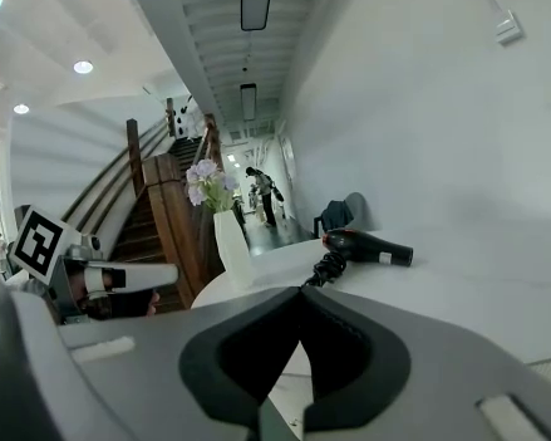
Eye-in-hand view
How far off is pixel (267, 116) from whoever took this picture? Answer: Approximately 3436 millimetres.
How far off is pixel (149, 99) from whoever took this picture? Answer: Approximately 3804 millimetres.
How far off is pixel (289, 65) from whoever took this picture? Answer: Approximately 2060 millimetres.
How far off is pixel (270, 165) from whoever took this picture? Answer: Approximately 4672 millimetres.
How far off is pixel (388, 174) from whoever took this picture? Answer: Approximately 973 millimetres.
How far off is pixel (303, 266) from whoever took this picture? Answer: Approximately 545 millimetres.
